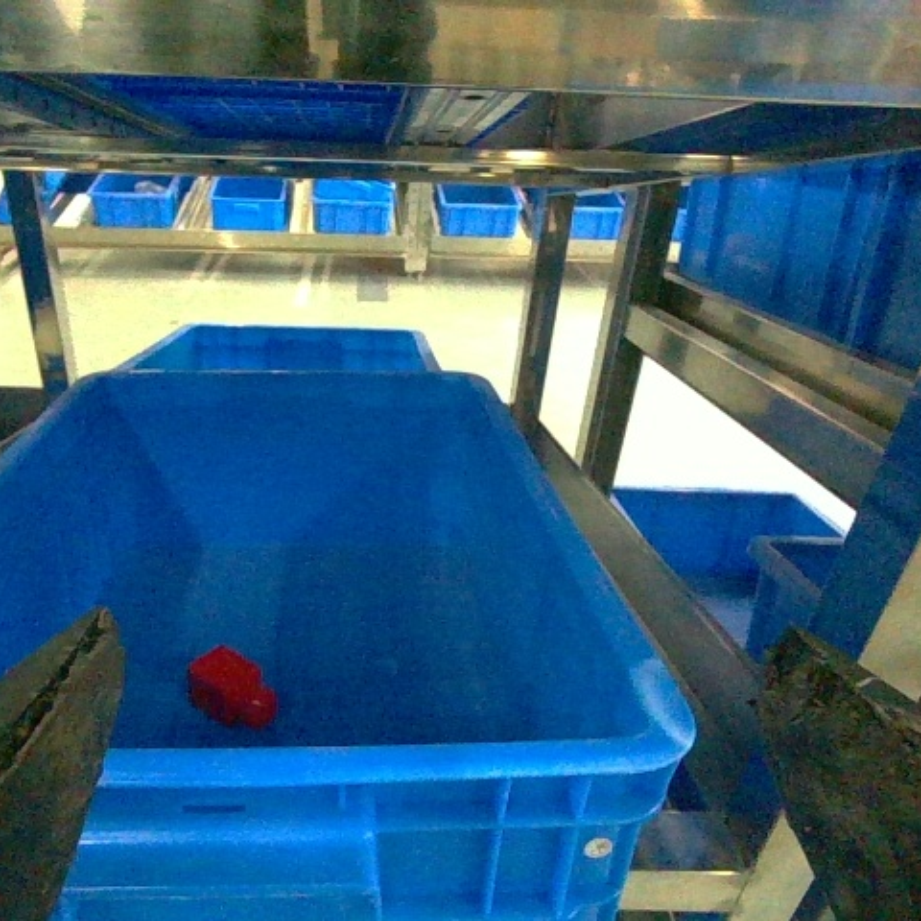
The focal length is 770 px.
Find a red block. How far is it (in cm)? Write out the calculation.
Pixel: (231, 684)
Endpoints: (188, 667), (276, 711)
Size in pixels = √((276 − 188)² + (711 − 667)²) = 98 px
Real size ≈ 6.2 cm
Depth = focal length × real size ÷ size in pixels = 770 × 6.2 ÷ 98 = 48.7 cm
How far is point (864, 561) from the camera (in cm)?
33.5
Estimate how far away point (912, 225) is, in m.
0.565
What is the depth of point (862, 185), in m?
0.650
